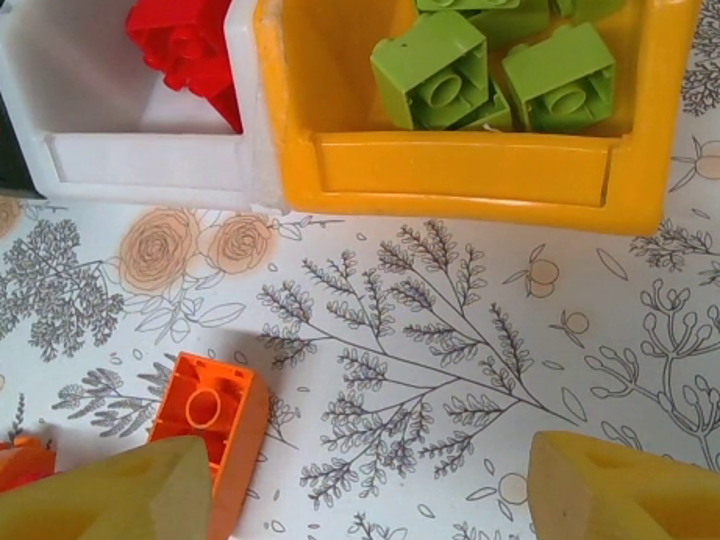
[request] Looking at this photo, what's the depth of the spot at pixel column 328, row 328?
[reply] approximately 225 mm
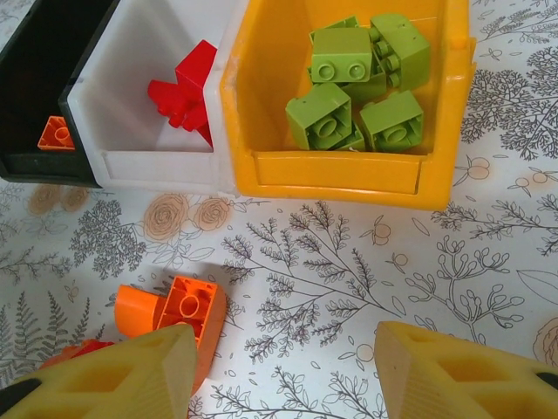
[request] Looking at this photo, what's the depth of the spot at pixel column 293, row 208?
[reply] approximately 230 mm
